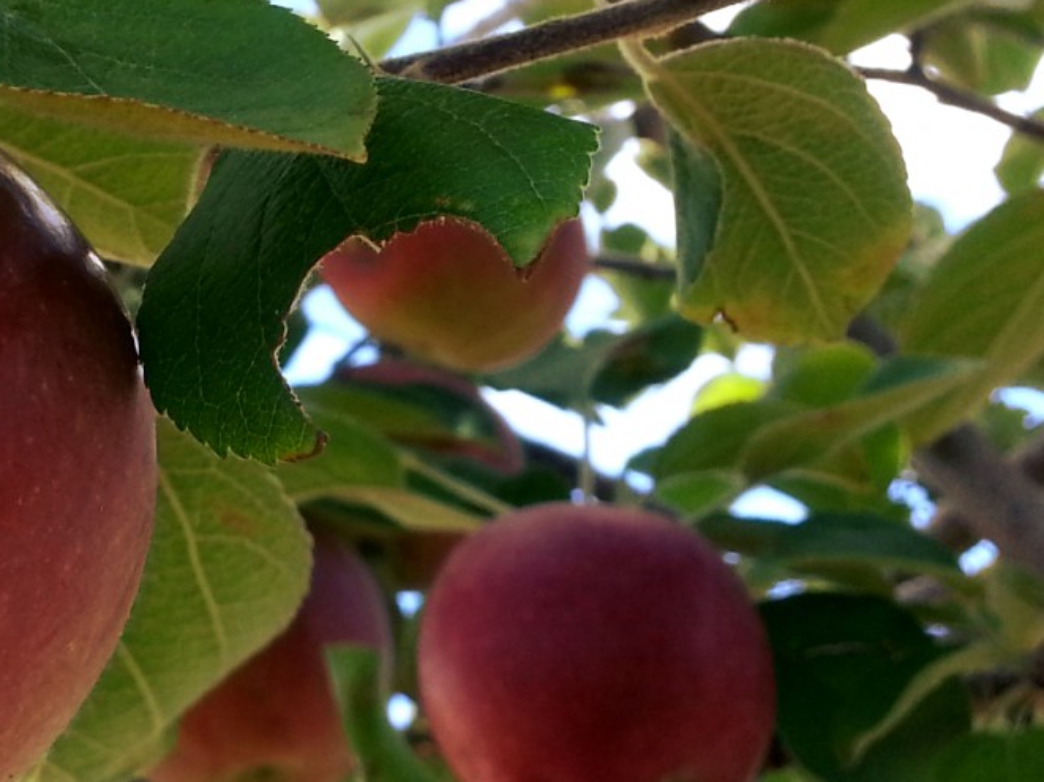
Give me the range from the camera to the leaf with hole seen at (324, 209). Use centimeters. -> 27.7 centimeters
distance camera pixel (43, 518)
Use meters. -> 0.299 meters
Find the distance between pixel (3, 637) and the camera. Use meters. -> 0.300 meters
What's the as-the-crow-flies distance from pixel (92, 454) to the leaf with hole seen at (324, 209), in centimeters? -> 4.0 centimeters
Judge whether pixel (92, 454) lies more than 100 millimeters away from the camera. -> Yes
